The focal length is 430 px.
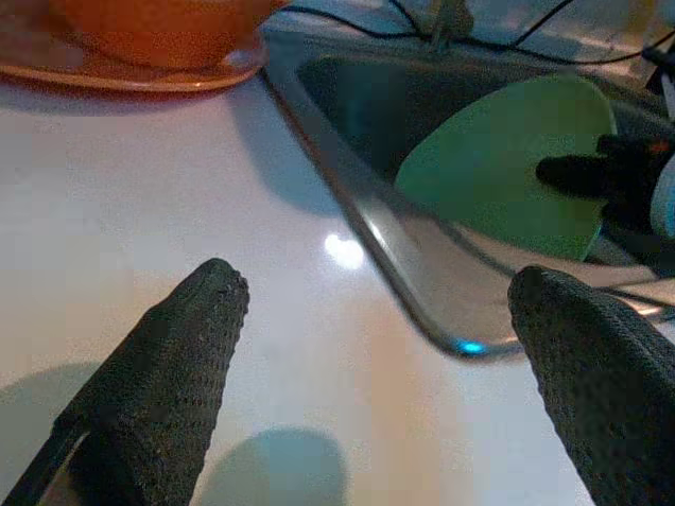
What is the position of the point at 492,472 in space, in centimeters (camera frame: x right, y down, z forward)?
(4.4, 6.3, 12.1)

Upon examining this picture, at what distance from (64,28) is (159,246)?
0.200 m

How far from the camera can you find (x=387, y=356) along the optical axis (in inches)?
5.64

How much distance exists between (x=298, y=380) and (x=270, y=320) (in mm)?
24

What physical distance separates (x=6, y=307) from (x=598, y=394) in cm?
15.1

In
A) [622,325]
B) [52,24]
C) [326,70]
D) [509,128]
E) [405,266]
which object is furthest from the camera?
[326,70]

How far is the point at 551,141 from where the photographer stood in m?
0.311

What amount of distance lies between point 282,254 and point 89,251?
0.068 metres

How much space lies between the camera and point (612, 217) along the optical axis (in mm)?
271

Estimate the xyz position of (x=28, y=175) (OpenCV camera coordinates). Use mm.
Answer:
(-126, -32, 173)

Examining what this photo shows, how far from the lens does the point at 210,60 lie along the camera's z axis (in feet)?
0.883

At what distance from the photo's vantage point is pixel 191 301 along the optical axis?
7.7 cm

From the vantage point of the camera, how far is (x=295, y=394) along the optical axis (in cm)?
12.6

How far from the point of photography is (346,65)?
1.422 ft

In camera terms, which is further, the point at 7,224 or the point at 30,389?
the point at 7,224

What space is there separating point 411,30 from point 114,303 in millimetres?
514

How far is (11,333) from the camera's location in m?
0.120

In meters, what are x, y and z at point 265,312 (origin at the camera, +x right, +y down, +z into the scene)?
(-0.024, 0.020, 0.146)

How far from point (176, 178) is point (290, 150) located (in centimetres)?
6.9

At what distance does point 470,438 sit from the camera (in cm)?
12.8

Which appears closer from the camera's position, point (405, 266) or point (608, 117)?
point (405, 266)

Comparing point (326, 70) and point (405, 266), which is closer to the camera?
point (405, 266)

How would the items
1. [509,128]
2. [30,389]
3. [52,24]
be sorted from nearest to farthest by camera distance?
[30,389] → [52,24] → [509,128]
